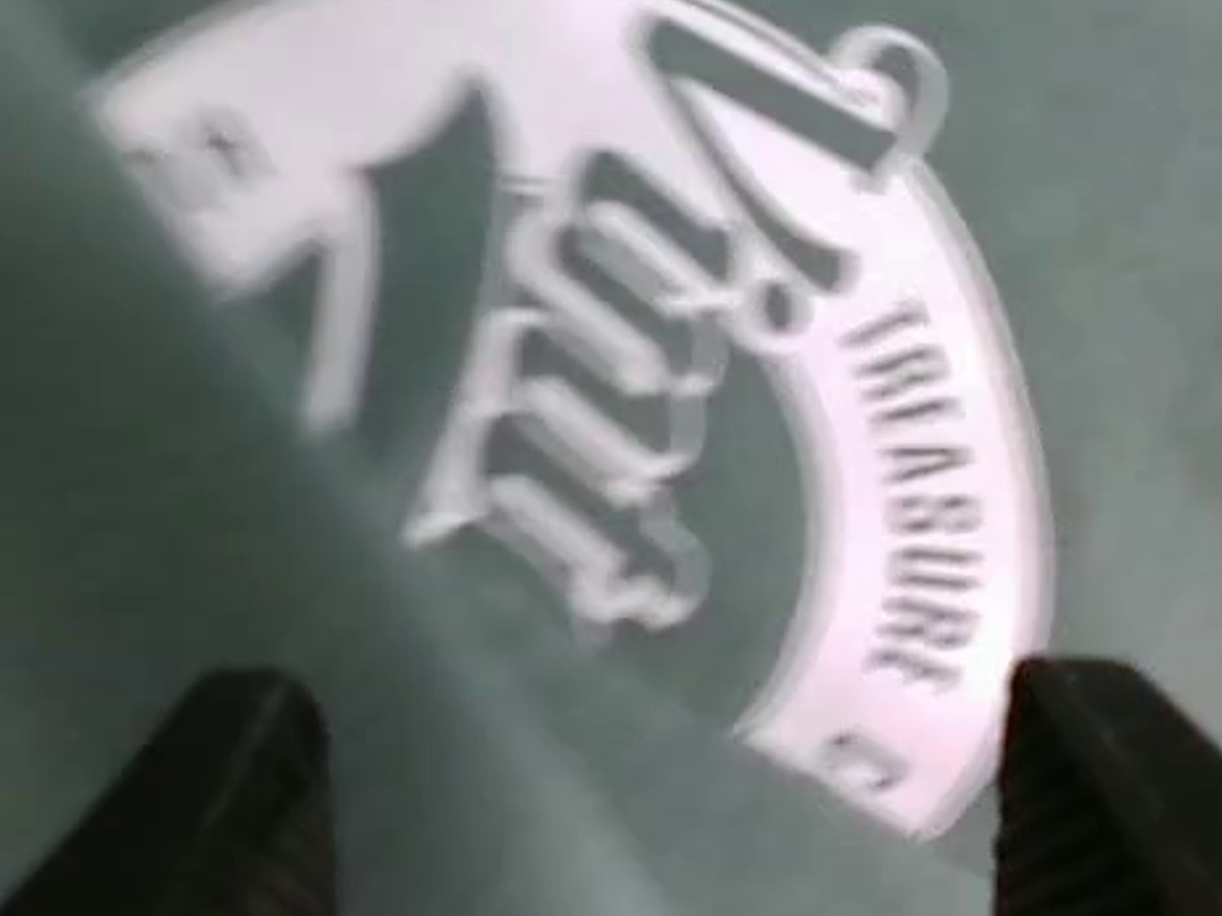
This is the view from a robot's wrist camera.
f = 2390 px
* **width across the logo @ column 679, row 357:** 2in
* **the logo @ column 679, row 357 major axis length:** 3in
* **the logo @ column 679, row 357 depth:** 7in
